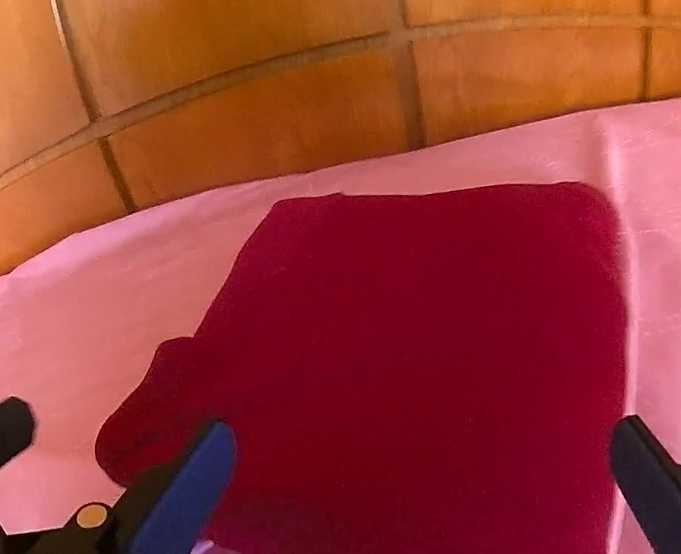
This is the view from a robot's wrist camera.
Out of point (635, 352) and point (491, 56), the one further from the camera is point (491, 56).
Measured from the camera, the closer of point (550, 151) and point (402, 110) is point (550, 151).
Measured from the camera, point (448, 30) is 47.3 centimetres away.
The distance between the lens and point (253, 104) is 51.7 centimetres.
